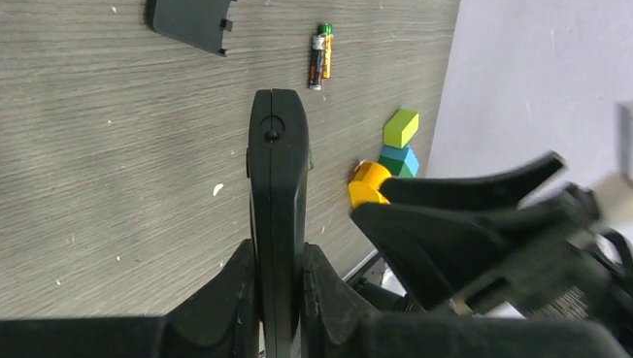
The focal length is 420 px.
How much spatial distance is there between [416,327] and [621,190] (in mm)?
248

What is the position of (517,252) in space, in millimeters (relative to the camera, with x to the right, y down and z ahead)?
(108, 40, 232)

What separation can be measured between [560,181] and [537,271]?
51.6 centimetres

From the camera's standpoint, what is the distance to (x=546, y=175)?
28.5 cm

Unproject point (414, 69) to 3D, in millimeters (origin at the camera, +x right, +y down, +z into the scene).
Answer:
(125, -141, 559)

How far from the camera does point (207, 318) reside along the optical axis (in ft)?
0.250

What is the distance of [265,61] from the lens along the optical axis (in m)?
0.299

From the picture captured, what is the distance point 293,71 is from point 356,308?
0.890 feet

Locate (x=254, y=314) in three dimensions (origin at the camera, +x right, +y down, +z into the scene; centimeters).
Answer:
(-1.6, 3.4, 10.4)

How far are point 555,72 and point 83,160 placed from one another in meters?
0.659

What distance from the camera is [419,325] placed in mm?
34

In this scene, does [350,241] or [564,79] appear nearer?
[350,241]

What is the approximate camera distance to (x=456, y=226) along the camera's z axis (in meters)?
0.243

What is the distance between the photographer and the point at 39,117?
6.91 inches

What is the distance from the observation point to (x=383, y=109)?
50.9 centimetres

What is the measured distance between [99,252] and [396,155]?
1.260 ft

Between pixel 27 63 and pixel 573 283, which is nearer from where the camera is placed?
pixel 27 63

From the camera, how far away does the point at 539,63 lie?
0.650 metres

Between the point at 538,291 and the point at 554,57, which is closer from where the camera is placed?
the point at 538,291

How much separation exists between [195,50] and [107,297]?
152mm

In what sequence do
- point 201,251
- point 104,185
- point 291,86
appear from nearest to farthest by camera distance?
point 104,185, point 201,251, point 291,86

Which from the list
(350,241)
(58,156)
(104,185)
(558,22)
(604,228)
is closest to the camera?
(58,156)

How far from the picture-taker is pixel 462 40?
0.687 meters
